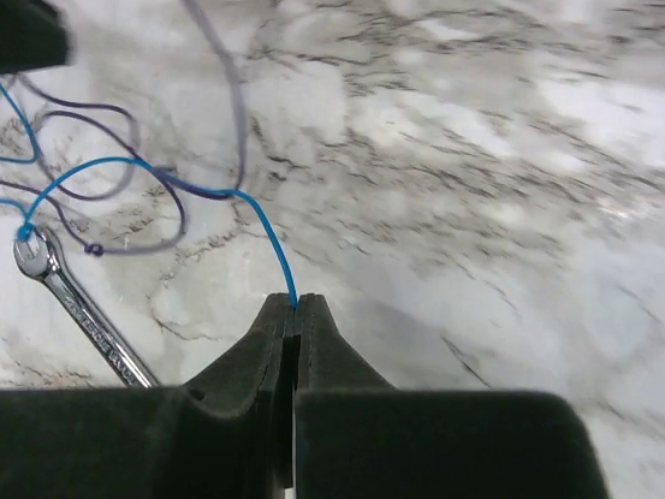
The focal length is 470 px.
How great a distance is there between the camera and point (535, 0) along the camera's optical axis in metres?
0.157

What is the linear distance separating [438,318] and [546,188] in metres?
0.058

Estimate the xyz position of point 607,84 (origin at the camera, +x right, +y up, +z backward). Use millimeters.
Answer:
(89, 53, -153)

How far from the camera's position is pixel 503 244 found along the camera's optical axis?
16.6 cm

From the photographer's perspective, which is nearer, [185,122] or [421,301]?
[421,301]

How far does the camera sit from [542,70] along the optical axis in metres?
0.158

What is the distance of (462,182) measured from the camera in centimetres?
16.8

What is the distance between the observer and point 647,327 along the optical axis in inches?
6.15

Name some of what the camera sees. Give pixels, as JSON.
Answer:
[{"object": "blue wire", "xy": [267, 236]}]

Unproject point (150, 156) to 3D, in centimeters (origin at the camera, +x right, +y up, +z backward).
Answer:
(-7.9, 4.0, -20.2)

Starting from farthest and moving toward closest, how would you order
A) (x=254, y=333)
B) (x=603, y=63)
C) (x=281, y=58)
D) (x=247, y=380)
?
(x=281, y=58) > (x=603, y=63) > (x=254, y=333) > (x=247, y=380)

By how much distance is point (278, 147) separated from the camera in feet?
0.610

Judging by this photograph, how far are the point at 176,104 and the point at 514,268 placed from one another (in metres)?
0.149

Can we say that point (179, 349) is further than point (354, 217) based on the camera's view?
Yes

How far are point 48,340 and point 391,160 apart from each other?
187 millimetres

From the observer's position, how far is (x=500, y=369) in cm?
17.0

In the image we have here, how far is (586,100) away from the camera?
0.509ft

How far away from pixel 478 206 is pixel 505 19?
64 mm
